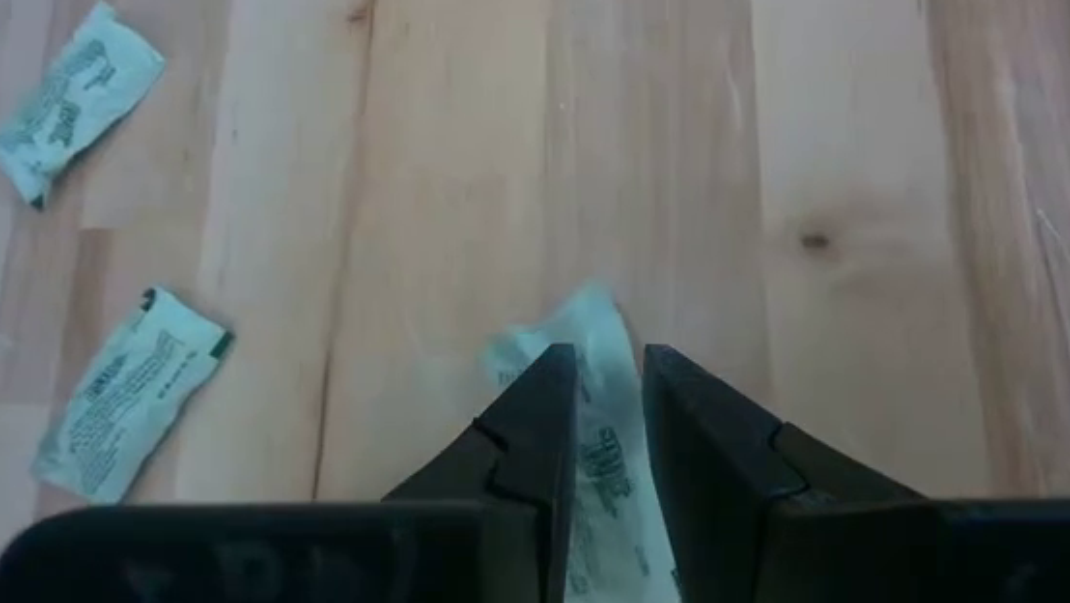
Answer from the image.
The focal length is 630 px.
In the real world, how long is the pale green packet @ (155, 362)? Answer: close to 5.2 cm
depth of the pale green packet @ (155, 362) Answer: 14.7 cm from the camera.
